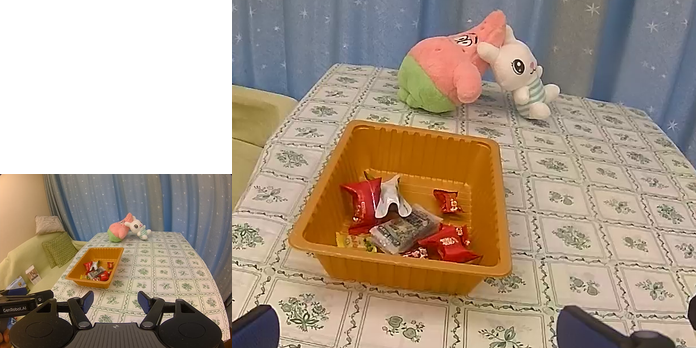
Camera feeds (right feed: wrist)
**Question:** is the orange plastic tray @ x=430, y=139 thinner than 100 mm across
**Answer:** No.

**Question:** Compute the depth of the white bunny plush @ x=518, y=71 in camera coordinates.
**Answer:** 754 mm.

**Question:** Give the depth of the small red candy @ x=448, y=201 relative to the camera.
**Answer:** 550 mm.

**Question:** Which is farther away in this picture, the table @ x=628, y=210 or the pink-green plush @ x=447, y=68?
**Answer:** The pink-green plush.

